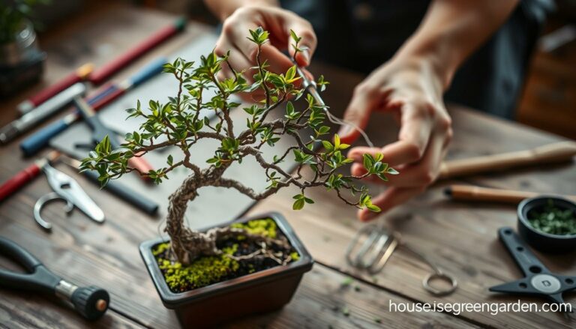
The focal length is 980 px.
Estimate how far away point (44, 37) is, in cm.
117.6
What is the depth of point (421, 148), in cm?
89.5
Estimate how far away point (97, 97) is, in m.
1.06
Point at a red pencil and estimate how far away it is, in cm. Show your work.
Pixel: (136, 52)
Edges: (90, 81), (185, 20)
Size in the image = √((185 - 90)² + (81 - 20)²) = 113 px
True size ≈ 13.0 cm
Distance = focal length · true size / size in the image = 980 · 13.0 / 113 = 112.7 cm
